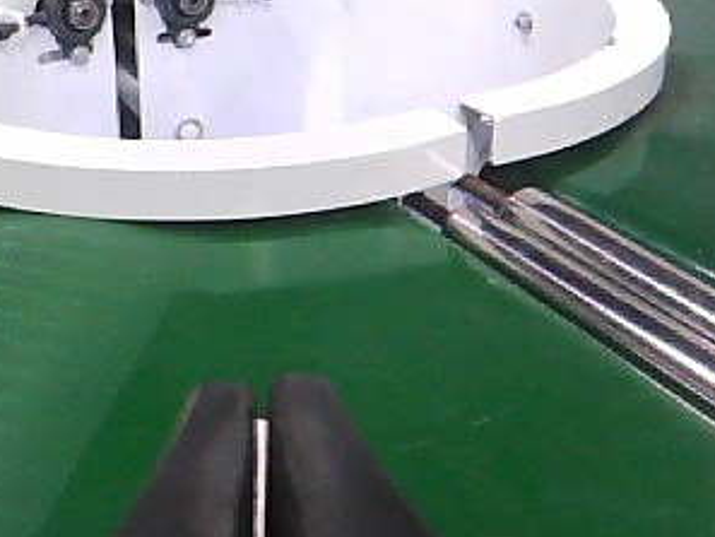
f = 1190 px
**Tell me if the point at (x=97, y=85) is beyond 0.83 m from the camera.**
Yes

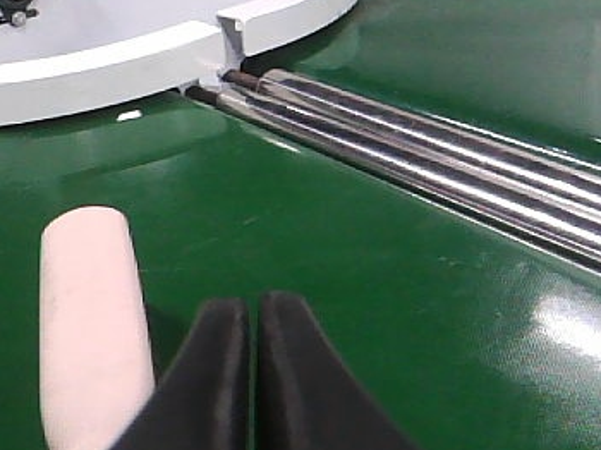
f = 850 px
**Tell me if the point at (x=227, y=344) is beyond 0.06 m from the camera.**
Yes

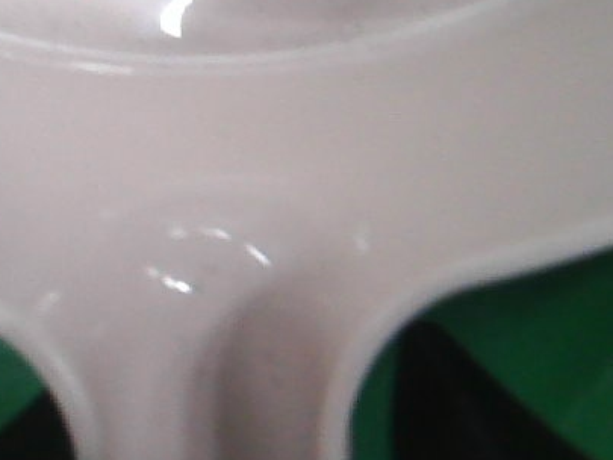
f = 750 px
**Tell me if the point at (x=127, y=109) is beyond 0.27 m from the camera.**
No

